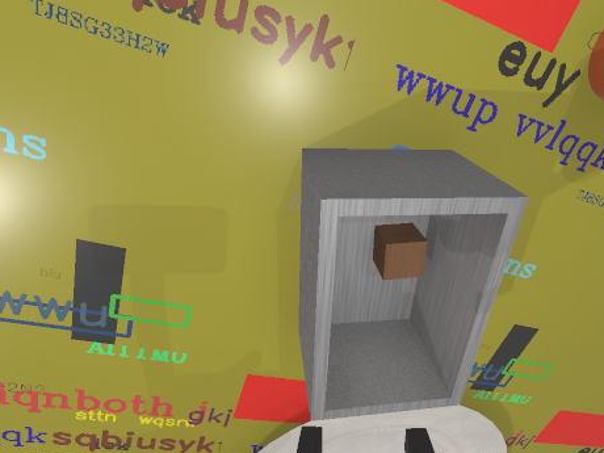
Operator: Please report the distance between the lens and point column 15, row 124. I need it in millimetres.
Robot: Roughly 185 millimetres from the viewpoint.
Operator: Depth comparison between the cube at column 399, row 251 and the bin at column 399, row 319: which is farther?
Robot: The bin is further.
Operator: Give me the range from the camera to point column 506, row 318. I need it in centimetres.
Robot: Point column 506, row 318 sits about 26.9 centimetres away.
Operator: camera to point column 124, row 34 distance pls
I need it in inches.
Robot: Looks like 6.8 inches.
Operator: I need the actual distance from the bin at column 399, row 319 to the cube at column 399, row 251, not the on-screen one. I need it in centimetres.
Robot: Roughly 7.4 centimetres.
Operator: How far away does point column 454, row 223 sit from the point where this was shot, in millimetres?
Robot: About 192 millimetres.
